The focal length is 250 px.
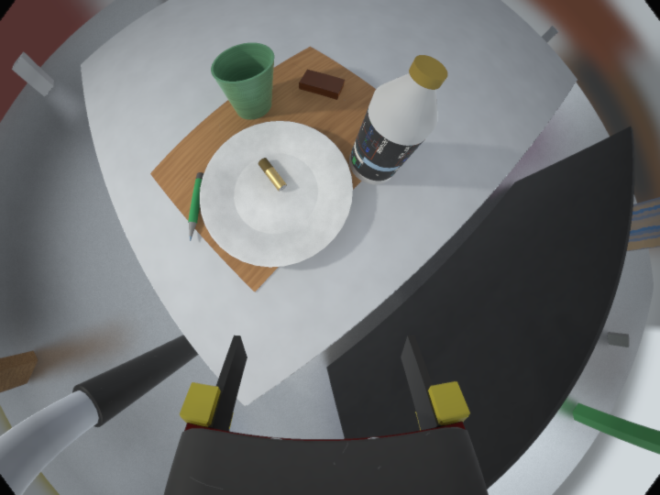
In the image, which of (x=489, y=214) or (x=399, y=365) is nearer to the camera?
(x=399, y=365)

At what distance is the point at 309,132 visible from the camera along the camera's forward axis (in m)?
0.317

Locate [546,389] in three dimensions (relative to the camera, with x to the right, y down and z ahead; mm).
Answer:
(356, 233, 250)

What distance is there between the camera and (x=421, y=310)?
91.8 centimetres

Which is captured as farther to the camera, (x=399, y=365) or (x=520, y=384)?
(x=399, y=365)

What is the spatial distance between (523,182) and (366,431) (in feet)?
4.937

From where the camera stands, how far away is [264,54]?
0.258 meters

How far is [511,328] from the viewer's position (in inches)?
17.57

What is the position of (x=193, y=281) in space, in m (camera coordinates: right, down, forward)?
(-0.186, 0.047, 0.303)

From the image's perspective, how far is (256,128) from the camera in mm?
310

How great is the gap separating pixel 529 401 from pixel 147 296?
1.459 meters

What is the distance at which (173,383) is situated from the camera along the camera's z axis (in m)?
0.969

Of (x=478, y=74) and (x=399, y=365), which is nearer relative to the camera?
(x=478, y=74)

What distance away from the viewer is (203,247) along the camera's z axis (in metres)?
0.309

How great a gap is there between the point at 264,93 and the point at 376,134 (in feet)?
0.565

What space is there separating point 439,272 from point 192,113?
3.741ft

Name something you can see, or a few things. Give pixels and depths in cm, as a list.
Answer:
- bottle (397,121): 19.7 cm
- plate (267,211): 31.7 cm
- battery (272,174): 30.9 cm
- block (322,83): 33.3 cm
- cup (243,67): 28.0 cm
- marker (194,204): 29.9 cm

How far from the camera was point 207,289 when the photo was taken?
304mm
